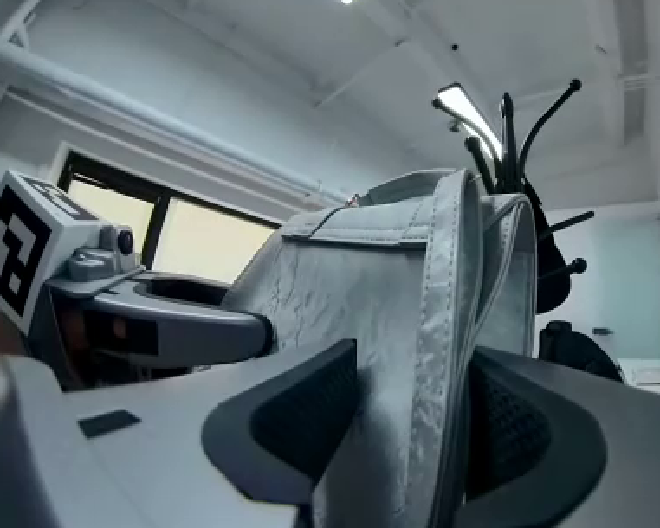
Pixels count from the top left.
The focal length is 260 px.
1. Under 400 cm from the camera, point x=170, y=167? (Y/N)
Y
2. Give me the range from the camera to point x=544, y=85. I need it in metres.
1.595 m
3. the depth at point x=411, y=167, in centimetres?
331.2 cm
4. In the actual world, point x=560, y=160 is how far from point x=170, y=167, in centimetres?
437.7 cm
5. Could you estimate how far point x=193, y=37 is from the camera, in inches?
75.3 in
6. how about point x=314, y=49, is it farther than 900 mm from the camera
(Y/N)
Y
